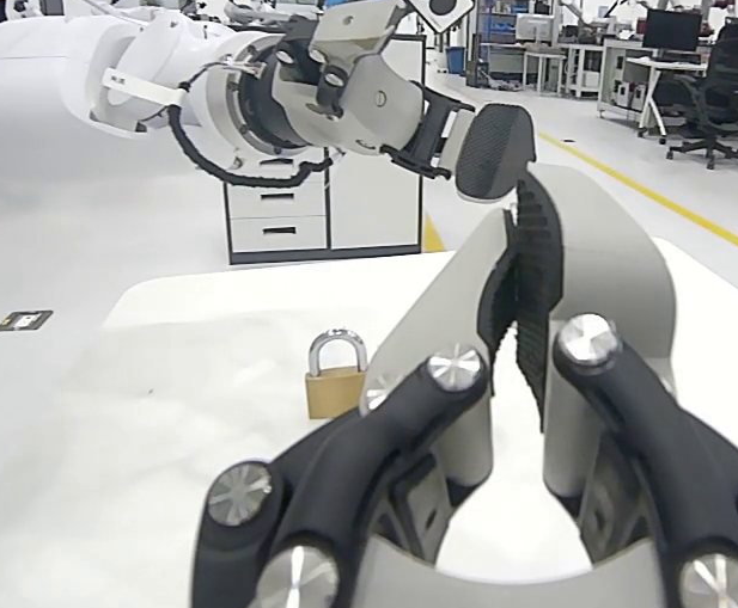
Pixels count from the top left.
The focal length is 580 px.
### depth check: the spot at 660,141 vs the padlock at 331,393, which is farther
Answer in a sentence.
The more distant is the spot at 660,141.

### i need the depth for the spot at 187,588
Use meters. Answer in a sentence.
The camera is 0.313 m from the spot at 187,588.

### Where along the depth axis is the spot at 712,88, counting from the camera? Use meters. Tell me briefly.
Depth: 3.894 m.

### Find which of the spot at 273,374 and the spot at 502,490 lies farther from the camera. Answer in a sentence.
The spot at 273,374 lies farther out.

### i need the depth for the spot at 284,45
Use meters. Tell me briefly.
Estimated at 0.302 m.

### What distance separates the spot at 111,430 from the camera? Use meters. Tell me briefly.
About 0.431 m from the camera.

